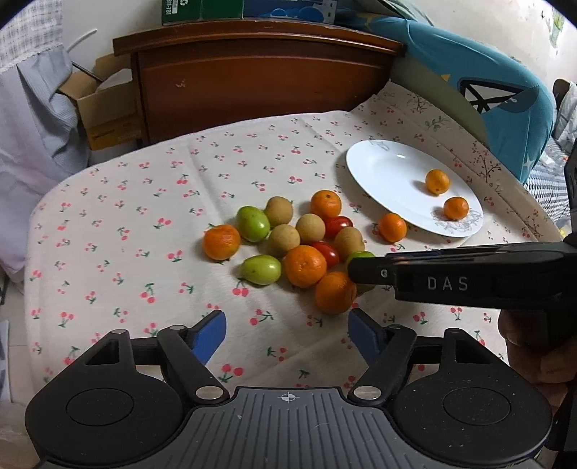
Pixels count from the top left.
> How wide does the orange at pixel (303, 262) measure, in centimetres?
~3.2 centimetres
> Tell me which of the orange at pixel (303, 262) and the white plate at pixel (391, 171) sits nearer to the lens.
the orange
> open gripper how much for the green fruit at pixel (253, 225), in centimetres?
~2.9 centimetres
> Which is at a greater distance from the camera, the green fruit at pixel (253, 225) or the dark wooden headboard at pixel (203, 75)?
the dark wooden headboard
